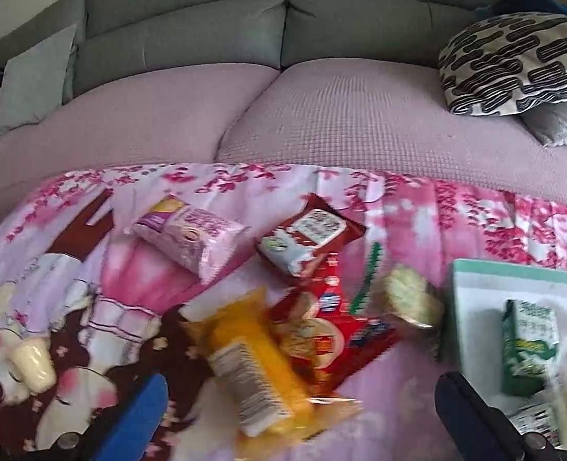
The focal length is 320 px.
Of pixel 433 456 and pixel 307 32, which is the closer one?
pixel 433 456

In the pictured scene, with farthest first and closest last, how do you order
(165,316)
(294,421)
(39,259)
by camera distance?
(39,259) > (165,316) > (294,421)

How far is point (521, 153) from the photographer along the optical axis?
0.371 meters

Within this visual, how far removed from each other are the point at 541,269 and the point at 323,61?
2.391 ft

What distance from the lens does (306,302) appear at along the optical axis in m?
0.174

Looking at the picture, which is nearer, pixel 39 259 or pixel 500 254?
pixel 500 254

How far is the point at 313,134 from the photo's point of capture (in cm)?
42.5

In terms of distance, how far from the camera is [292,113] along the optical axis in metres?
0.469

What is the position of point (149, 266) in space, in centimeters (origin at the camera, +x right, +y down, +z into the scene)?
(-11.9, 2.8, 26.3)

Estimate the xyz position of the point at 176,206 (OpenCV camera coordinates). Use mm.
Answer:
(-93, -23, 269)

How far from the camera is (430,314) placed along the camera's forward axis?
195mm

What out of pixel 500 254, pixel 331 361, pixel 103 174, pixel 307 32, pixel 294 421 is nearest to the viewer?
pixel 294 421

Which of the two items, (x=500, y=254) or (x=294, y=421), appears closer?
(x=294, y=421)

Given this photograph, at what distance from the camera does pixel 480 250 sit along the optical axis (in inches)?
10.03

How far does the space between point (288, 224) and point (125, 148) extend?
0.370m

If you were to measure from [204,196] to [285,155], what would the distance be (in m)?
0.137

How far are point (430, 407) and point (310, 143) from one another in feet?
1.139

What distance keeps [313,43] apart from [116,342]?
0.855 metres

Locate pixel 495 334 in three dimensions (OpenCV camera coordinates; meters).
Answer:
(0.159, 0.072, 0.190)

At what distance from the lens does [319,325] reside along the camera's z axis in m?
0.161

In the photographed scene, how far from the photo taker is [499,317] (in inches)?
7.88

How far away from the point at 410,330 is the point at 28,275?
1.201ft

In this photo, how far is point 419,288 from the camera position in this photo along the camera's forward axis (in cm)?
20.7
